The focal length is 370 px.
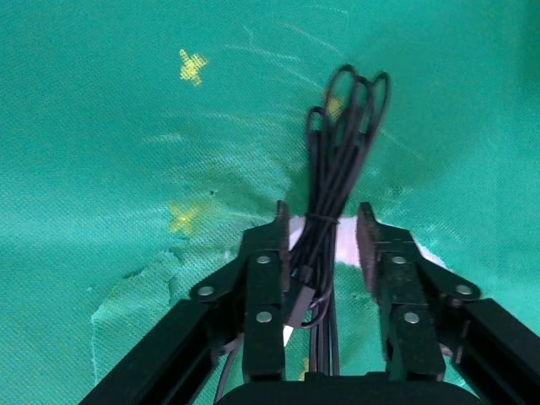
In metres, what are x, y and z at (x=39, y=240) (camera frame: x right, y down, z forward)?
(-0.100, 0.017, 0.167)

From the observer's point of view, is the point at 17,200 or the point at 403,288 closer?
the point at 403,288

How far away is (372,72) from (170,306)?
153 mm

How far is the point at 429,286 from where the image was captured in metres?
0.097

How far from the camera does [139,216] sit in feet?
0.566

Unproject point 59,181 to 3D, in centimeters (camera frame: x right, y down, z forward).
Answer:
(-9.2, -0.9, 16.9)

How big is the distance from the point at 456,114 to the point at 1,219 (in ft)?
0.741

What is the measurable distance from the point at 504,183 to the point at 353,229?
0.309ft

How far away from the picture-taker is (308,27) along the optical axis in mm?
185

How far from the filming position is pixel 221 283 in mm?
100

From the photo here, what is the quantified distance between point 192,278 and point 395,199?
109 millimetres

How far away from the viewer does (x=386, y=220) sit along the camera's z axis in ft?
0.613

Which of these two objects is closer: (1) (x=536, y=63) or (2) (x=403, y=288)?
(2) (x=403, y=288)

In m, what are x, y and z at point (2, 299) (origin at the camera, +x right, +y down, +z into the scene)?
(-0.113, 0.042, 0.165)

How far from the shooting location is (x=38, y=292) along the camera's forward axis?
167mm

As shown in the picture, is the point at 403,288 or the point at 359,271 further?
the point at 359,271

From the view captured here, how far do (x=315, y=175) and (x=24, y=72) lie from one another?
0.136m

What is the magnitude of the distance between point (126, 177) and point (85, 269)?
45mm

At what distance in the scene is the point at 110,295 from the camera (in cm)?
17.0

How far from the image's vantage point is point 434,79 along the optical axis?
0.193m

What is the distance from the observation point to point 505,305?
19.3cm
